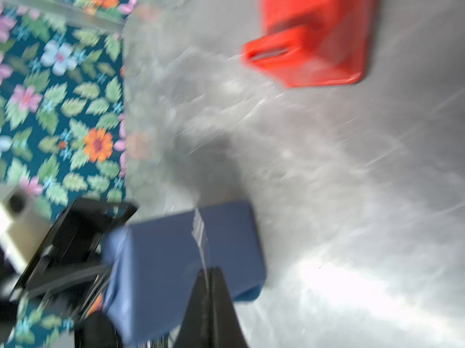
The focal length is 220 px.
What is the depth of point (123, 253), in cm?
16.9
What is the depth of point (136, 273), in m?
0.16
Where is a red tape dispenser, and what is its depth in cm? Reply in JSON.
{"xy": [317, 4], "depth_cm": 12.2}
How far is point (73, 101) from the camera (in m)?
0.70
